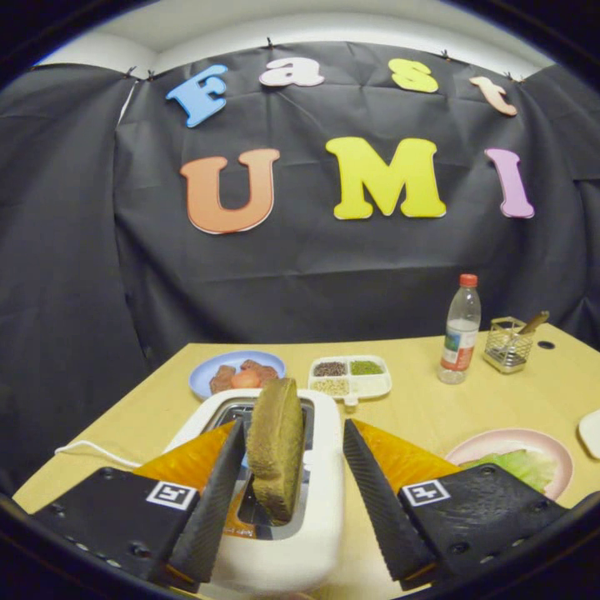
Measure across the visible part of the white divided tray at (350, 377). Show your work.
True size ~ 16.2 cm
Edges: (307, 380), (391, 380)
Size in pixels = 391 - 307 = 84 px
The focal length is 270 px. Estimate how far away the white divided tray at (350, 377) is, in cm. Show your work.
Distance from the camera = focal length * true size / size in pixels = 270 * 16.2 / 84 = 52.1 cm
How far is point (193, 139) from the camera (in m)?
0.678
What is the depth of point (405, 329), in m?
0.812
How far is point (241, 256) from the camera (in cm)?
77.6
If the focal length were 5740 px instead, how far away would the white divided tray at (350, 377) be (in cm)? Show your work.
Distance from the camera = focal length * true size / size in pixels = 5740 * 16.2 / 84 = 1107.0 cm
